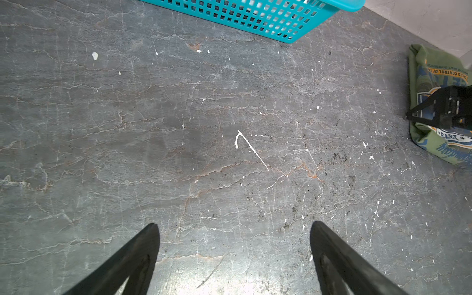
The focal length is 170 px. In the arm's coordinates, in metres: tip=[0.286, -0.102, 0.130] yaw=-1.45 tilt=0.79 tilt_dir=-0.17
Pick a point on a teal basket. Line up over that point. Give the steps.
Teal basket: pixel (279, 20)
Spot straight below the gripper: (207, 213)
Gap right in the image ≈ 0.088 m
Gap up in the image ≈ 0.254 m
Image right, in the arm's axes = (cos(yaw), sin(yaw)) = (cos(-1.45), sin(-1.45)) = (0.121, -0.993)
Image up, in the arm's axes = (-sin(yaw), cos(yaw)) = (0.993, 0.121)
Move = gap right × image right + gap up × image up = 0.088 × (0.121, -0.993) + 0.254 × (0.993, 0.121) = (0.263, -0.057) m
New position = tip + move = (0.286, -0.102) + (0.263, -0.057) = (0.549, -0.159) m
Distance to move = √(0.263² + (-0.057)²) = 0.269 m
Lined up to begin with (within 0.02 m)? 0.269 ≥ 0.02, so no
